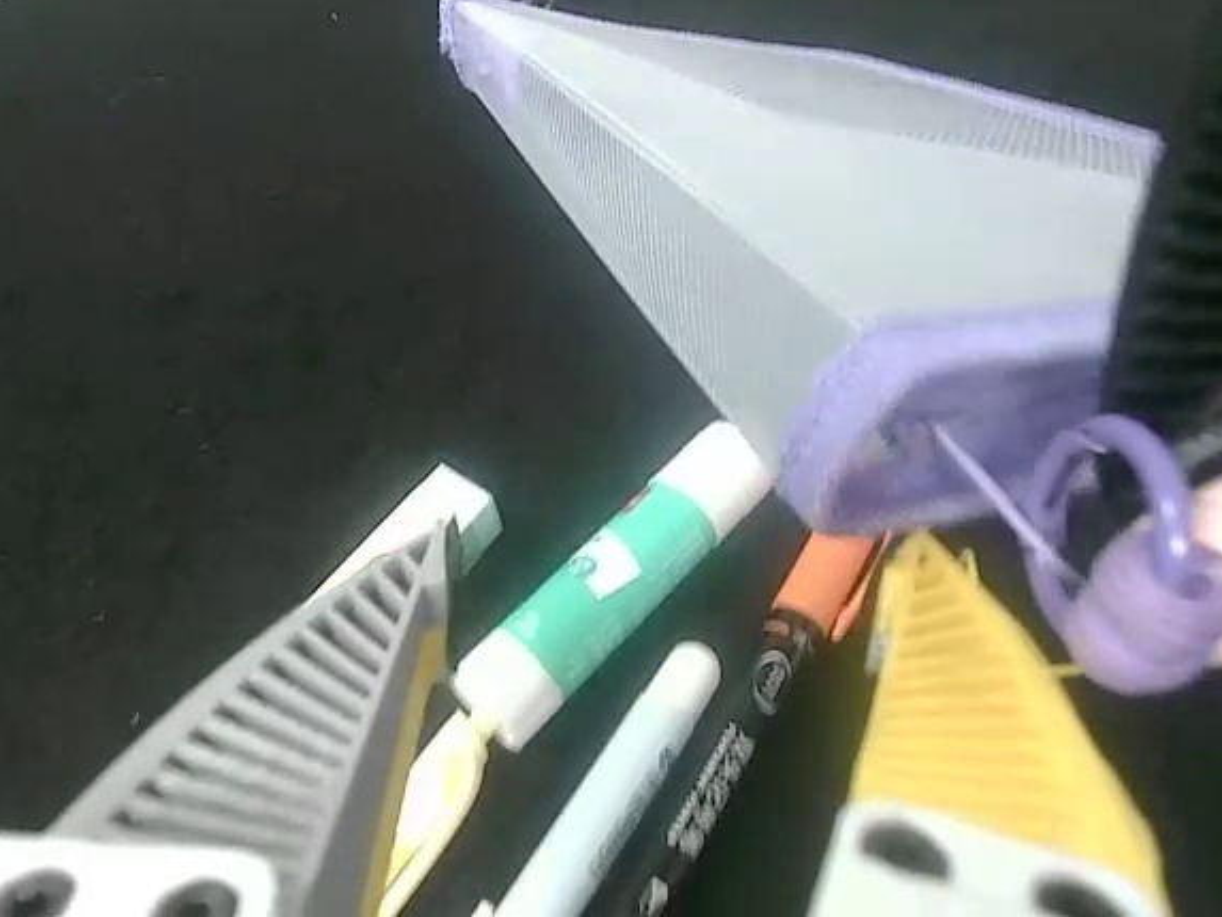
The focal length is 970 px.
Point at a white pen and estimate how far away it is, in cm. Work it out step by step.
Pixel: (628, 777)
Endpoints: (589, 772), (647, 811)
Span in pixels = √((647 − 589)² + (811 − 772)²) = 70 px
Actual span ≈ 1.3 cm
Distance = focal length × actual span ÷ span in pixels = 970 × 1.3 ÷ 70 = 18.0 cm
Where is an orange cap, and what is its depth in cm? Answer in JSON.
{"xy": [819, 581], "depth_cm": 20.3}
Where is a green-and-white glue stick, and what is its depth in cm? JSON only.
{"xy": [617, 581], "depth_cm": 20.2}
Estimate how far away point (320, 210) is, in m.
0.312
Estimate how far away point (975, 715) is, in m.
0.088
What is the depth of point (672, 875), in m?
0.175
